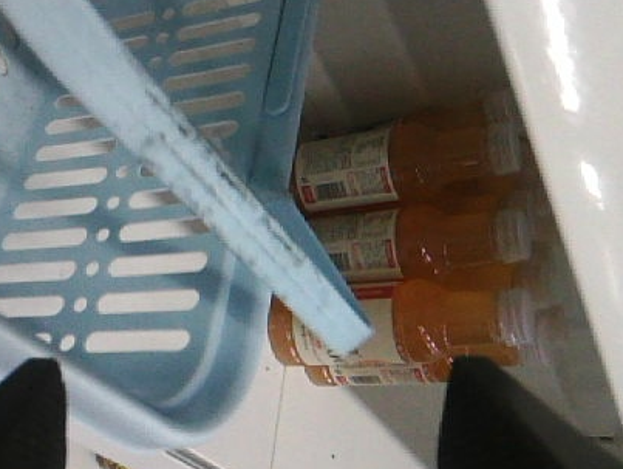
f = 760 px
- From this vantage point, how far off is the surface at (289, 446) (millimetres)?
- The surface at (289, 446) sits about 665 millimetres away.
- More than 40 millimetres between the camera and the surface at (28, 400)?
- yes
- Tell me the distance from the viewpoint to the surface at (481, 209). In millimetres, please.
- The surface at (481, 209) sits about 585 millimetres away.
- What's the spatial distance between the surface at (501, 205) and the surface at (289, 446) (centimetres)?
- Looks like 27.3 centimetres.
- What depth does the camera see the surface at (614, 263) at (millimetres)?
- Its depth is about 214 millimetres.
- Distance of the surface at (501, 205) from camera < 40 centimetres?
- no
